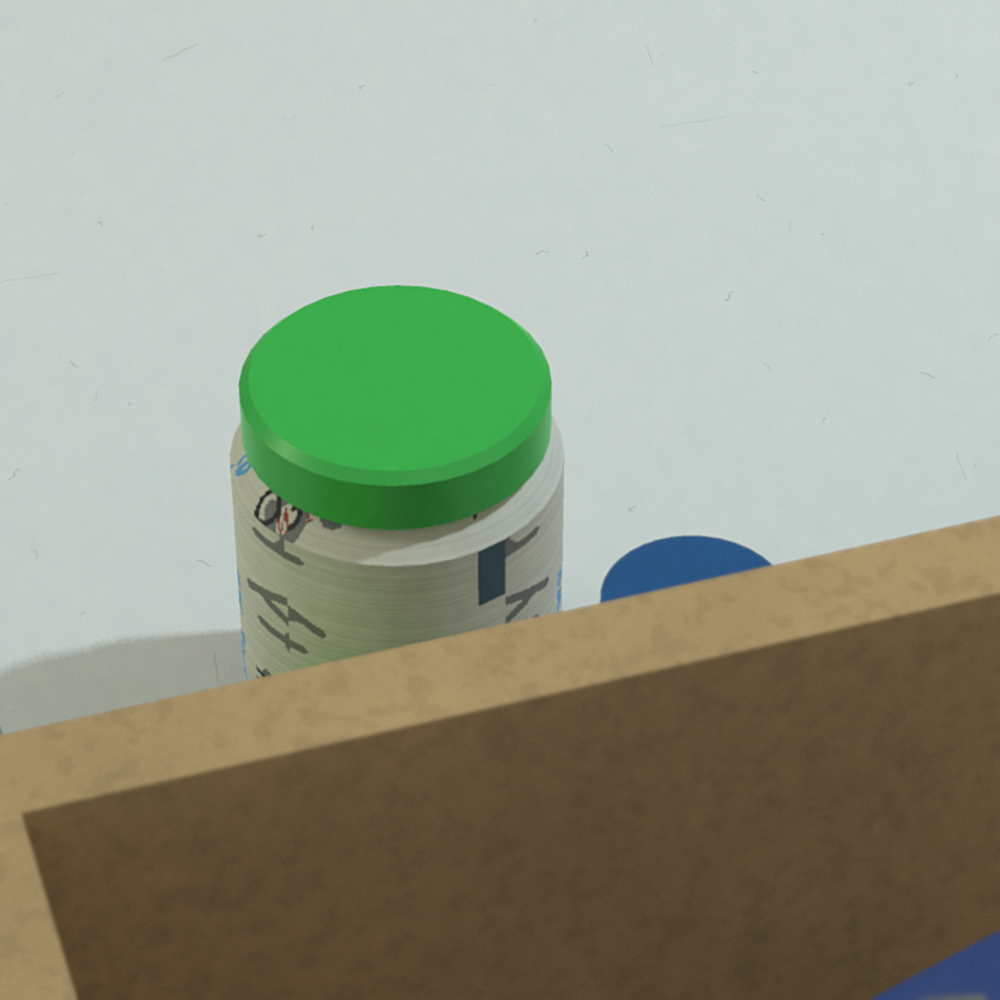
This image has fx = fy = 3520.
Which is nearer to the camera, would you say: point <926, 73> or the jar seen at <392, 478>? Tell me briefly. Going with the jar seen at <392, 478>.
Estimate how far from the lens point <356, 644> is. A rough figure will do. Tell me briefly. 27 inches, roughly.
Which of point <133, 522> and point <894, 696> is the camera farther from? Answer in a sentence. My answer is point <133, 522>.
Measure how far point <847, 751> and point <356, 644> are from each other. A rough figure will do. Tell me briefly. Somewhere around 9 inches.
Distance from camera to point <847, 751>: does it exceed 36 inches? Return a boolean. false
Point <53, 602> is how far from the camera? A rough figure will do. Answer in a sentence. Its depth is about 31 inches.
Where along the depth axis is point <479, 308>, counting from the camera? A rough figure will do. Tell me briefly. 28 inches, roughly.
